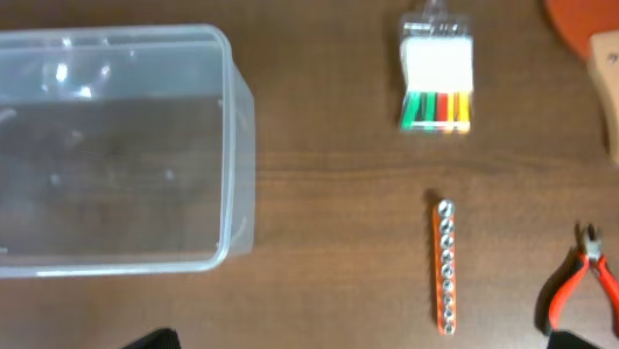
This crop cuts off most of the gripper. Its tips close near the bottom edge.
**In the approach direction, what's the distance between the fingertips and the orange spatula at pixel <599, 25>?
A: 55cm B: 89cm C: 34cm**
C

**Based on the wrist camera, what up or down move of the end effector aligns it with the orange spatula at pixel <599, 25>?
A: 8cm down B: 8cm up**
B

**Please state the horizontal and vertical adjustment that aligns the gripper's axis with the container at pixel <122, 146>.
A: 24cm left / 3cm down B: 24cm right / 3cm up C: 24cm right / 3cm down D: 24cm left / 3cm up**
A

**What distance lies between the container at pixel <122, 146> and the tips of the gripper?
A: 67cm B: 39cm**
B

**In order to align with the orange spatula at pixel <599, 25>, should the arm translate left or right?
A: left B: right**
B

